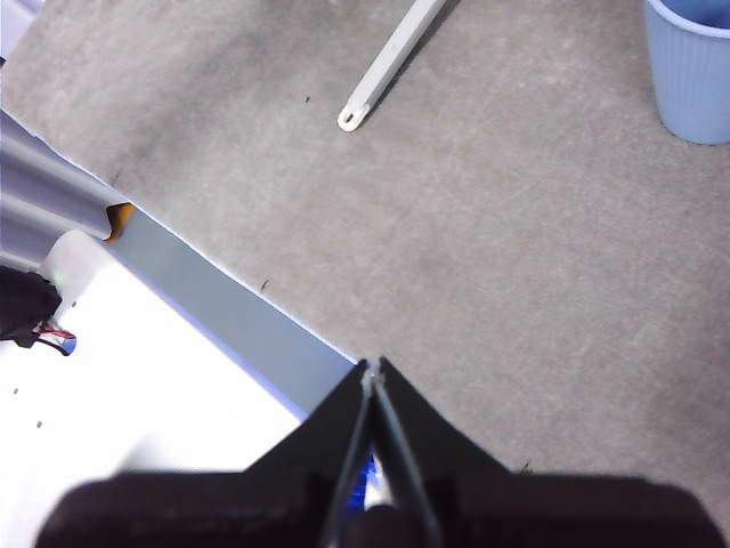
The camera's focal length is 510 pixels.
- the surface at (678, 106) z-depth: 26.2cm
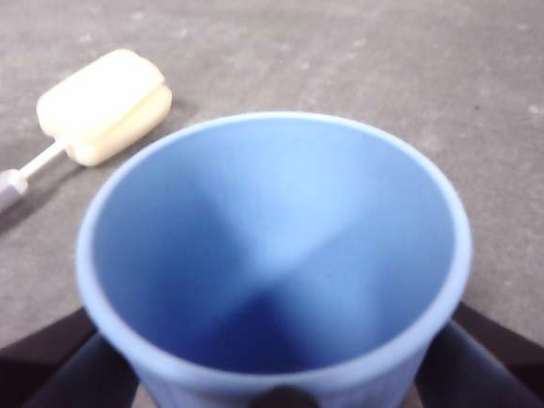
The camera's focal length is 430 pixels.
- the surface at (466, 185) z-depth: 24.5cm
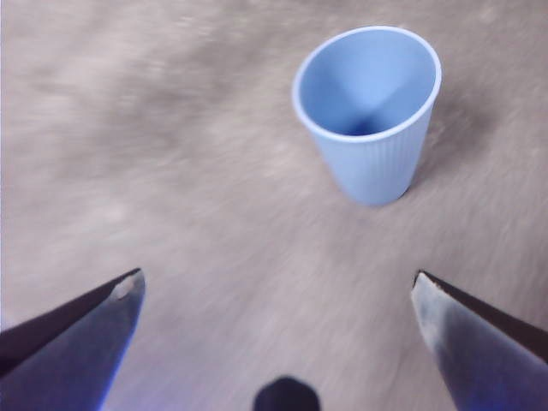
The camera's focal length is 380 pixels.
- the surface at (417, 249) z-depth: 27.1cm
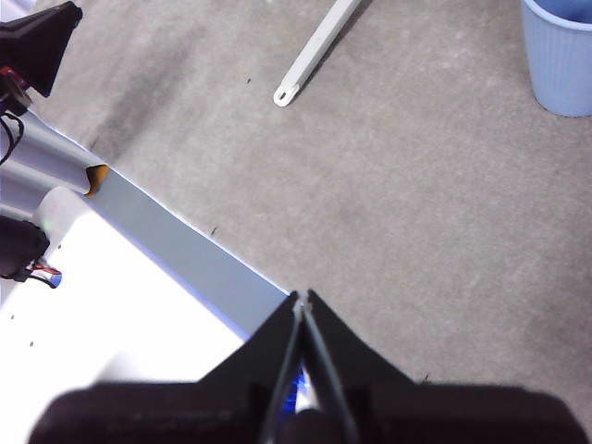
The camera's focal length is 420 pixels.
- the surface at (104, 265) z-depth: 43.4cm
